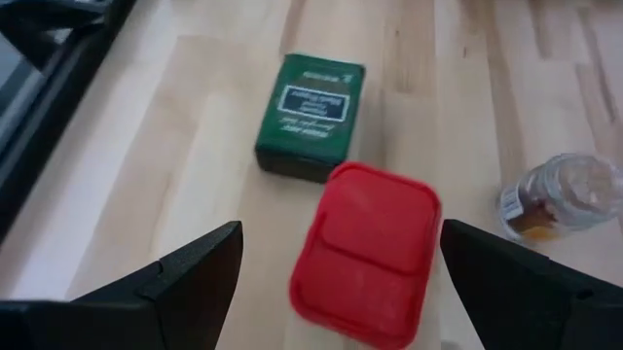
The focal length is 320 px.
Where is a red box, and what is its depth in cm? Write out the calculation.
Pixel: (362, 270)
Endpoints: (308, 236), (429, 274)
Apparent size = sqrt((429 - 308)^2 + (274 - 236)^2) = 127 px
Physical size ≈ 4.6 cm
Depth = focal length * physical size / apparent size = 320 * 4.6 / 127 = 11.6 cm
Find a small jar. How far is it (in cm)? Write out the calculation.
Pixel: (563, 198)
Endpoints: (550, 159), (572, 230)
Apparent size = sqrt((572 - 550)^2 + (230 - 159)^2) = 74 px
Physical size ≈ 3.9 cm
Depth = focal length * physical size / apparent size = 320 * 3.9 / 74 = 16.9 cm
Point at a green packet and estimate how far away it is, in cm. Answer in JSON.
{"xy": [308, 124], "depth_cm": 19.8}
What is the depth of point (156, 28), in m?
0.272
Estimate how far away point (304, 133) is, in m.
0.195
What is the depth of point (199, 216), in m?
0.204
